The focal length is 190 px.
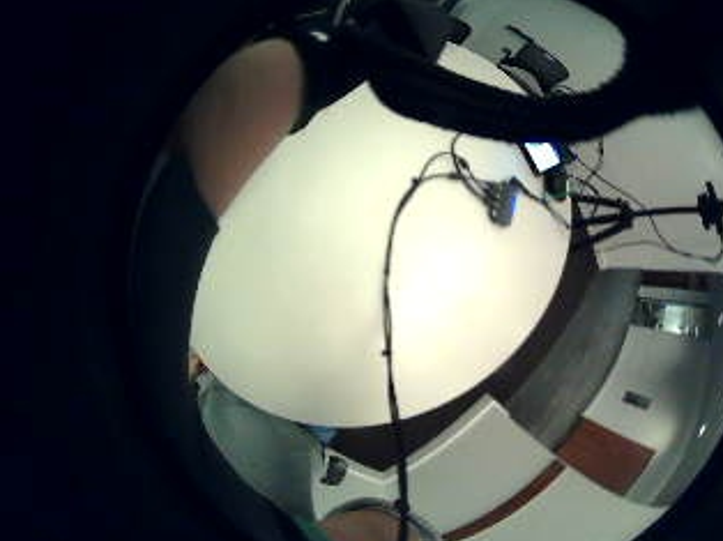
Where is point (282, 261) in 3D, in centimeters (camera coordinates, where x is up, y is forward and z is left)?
(1.5, 29.7, 13.1)

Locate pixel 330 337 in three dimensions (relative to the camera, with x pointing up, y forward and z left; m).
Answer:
(-0.102, 0.287, 0.053)

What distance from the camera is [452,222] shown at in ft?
0.90

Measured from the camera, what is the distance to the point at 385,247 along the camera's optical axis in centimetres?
28.3

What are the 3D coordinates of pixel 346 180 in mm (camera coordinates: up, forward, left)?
(144, 291, 32)

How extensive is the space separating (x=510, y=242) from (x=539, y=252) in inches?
3.41

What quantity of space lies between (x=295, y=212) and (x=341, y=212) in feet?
0.26

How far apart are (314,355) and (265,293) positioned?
0.13 m

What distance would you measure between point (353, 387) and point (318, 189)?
1.068 feet

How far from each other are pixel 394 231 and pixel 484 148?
0.26 metres

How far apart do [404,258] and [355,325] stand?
0.13 meters

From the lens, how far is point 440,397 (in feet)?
0.88

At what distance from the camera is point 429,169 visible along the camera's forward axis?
277 mm

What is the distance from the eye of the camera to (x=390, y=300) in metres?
0.28

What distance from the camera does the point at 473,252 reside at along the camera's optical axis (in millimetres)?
269

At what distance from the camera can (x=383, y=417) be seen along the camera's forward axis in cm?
27.6

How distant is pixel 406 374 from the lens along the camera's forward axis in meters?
0.28

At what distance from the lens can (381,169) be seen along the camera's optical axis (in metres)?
0.29
